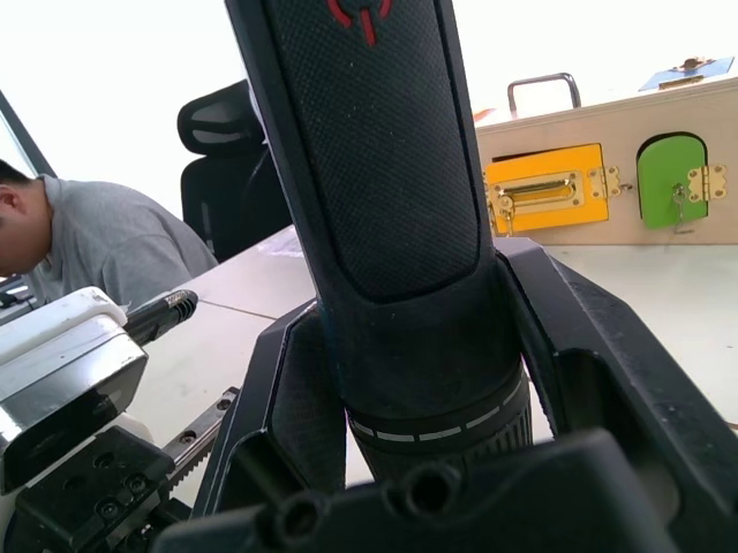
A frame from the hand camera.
The camera is separated from the surface at x=59, y=381 by 10 centimeters.
The camera's distance to the surface at x=617, y=106 comes out to 35 centimeters.
The photo places the surface at x=447, y=104 at a depth of 6 centimeters.
Of the two, the surface at x=347, y=145 and the surface at x=49, y=462, the one nearest the camera is the surface at x=347, y=145.
In the real scene, the surface at x=447, y=104 and the surface at x=617, y=106 are separated by 35 centimeters, point to point.
Relative to the camera, the surface at x=24, y=338 sits at a depth of 10 centimeters.
Measured in 3D, the distance from the surface at x=49, y=462 to the surface at x=59, y=381 is 3 centimeters.
The actual distance between the surface at x=344, y=384 and the surface at x=24, y=338 is close to 7 centimeters.
